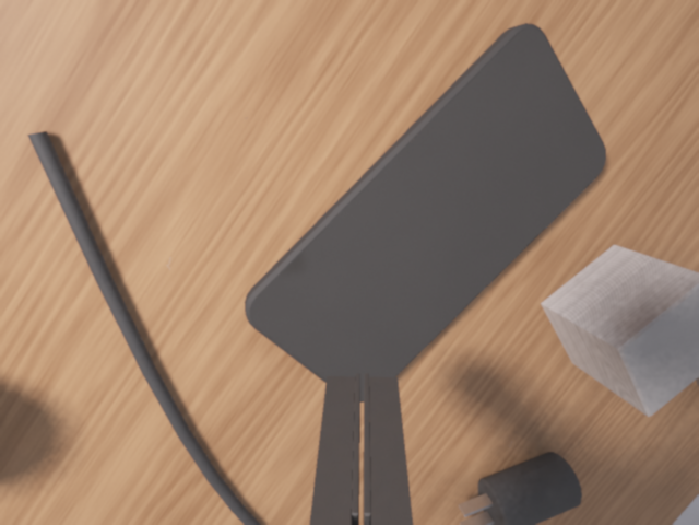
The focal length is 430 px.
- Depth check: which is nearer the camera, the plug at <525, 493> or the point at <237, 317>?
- The point at <237, 317>
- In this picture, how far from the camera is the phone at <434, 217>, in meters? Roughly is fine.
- Approximately 0.17 m
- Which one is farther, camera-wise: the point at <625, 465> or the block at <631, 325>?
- The point at <625, 465>
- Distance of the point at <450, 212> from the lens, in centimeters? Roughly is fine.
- Approximately 17 cm
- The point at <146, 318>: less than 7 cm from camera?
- No
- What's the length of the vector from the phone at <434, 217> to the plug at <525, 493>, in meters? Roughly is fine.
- Approximately 0.15 m
